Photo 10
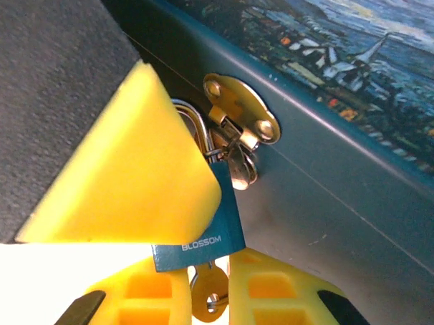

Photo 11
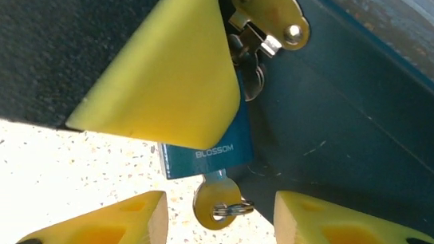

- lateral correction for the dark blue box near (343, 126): Right
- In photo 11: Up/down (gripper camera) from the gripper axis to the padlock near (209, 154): Up
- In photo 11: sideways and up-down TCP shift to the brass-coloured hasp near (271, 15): Right by 11 mm; up by 56 mm
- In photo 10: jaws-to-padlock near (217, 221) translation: Right by 2 mm; up by 24 mm; back by 10 mm
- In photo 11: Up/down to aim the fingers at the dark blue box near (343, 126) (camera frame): Up
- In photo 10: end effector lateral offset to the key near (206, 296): Left by 1 mm
